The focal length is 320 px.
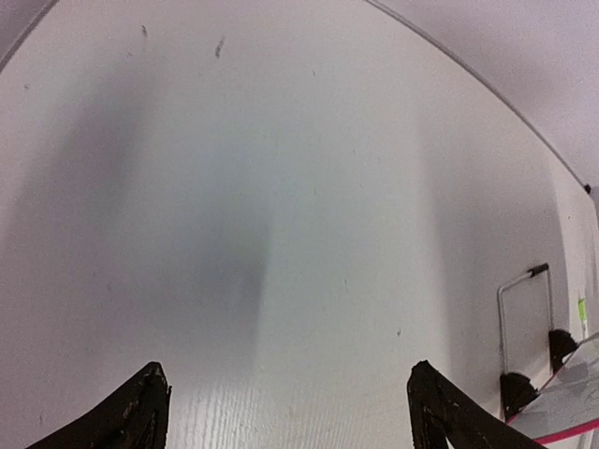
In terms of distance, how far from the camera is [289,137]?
0.744ft

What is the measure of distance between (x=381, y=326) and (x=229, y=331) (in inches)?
4.35

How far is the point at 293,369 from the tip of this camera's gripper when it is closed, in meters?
0.101

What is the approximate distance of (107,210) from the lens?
0.164 m

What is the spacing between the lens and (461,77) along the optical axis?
377 mm

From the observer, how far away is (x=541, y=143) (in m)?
0.469

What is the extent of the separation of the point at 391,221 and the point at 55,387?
0.852ft

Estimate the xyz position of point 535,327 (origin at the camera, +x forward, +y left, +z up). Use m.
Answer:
(0.315, -0.320, -0.143)

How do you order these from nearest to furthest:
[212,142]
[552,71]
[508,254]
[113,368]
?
[113,368] < [212,142] < [508,254] < [552,71]

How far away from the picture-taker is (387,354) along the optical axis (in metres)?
0.215

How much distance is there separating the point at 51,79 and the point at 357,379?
0.985 feet

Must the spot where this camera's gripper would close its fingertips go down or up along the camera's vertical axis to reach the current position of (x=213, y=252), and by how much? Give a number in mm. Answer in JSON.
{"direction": "up", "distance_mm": 32}

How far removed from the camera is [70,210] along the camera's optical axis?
15.5cm

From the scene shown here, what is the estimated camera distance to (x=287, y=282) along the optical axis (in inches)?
7.82

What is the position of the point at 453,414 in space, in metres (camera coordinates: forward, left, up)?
(0.062, -0.041, -0.049)

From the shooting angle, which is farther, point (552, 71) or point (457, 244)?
point (552, 71)

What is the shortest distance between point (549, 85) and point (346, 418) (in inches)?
24.19

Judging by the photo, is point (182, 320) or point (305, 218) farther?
point (305, 218)

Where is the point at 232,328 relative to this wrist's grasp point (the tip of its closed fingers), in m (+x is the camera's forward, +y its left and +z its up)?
(0.084, 0.035, -0.013)

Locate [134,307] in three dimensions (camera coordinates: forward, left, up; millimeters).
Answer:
(158, 87, -49)

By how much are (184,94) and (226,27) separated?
0.083 metres

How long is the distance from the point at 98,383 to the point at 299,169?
0.189 m

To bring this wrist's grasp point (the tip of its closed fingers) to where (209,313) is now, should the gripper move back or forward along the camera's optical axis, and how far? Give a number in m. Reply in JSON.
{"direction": "forward", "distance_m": 0.081}

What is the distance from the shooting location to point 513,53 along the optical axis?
38.4cm

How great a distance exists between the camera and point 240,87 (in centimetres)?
22.1

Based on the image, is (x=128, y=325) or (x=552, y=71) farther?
(x=552, y=71)

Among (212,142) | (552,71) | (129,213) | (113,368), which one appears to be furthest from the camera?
(552,71)
